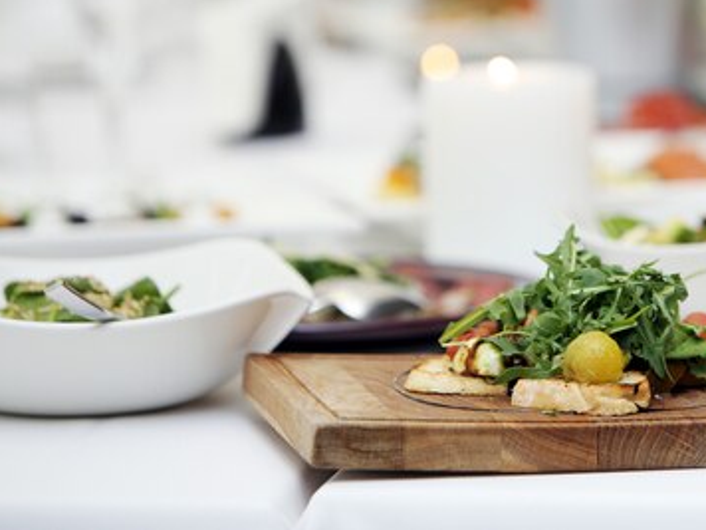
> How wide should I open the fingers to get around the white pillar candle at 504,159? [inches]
4.2 in
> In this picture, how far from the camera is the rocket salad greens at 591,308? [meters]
1.343 m
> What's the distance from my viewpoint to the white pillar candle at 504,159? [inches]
70.0 in
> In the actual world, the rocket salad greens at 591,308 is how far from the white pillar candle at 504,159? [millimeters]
444 mm
